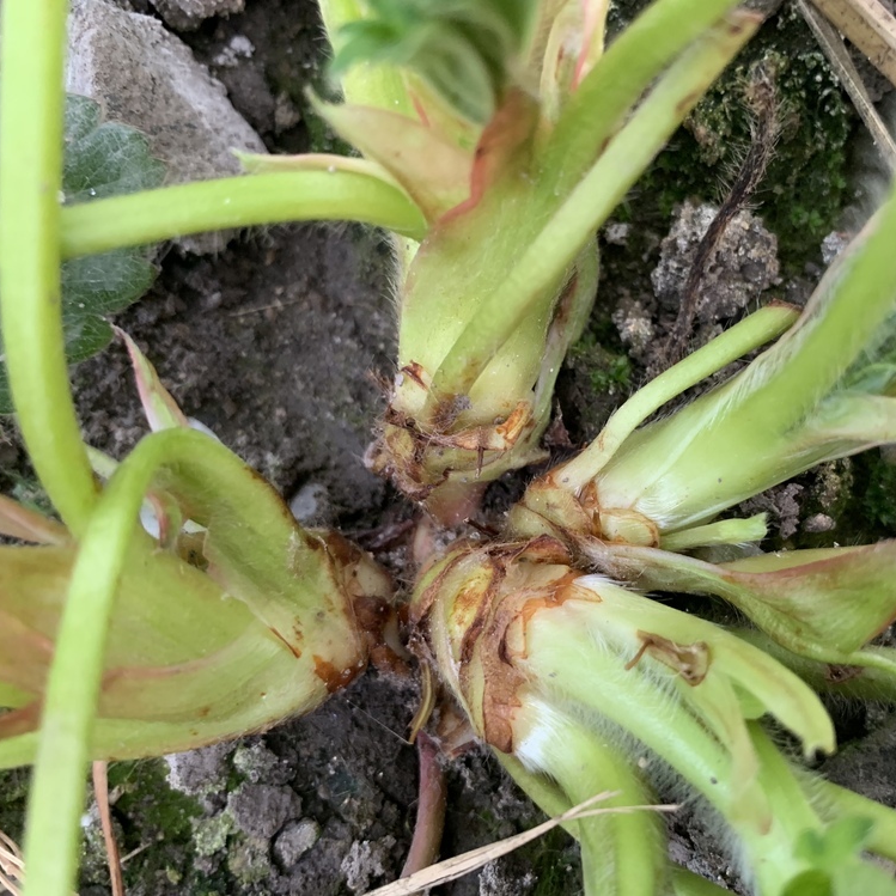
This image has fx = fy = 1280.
Of the hairy green stem at (586, 207) and the spot at (638, 298), the more distant from the viewpoint is the spot at (638, 298).
Judging by eye, the green leaf at (814, 584) is 13.3 centimeters from the camera.
The range from the camera to the spot at (861, 303) is 11.6 centimeters.
Looking through the camera, the spot at (684, 84) is about 12.6 centimeters away.
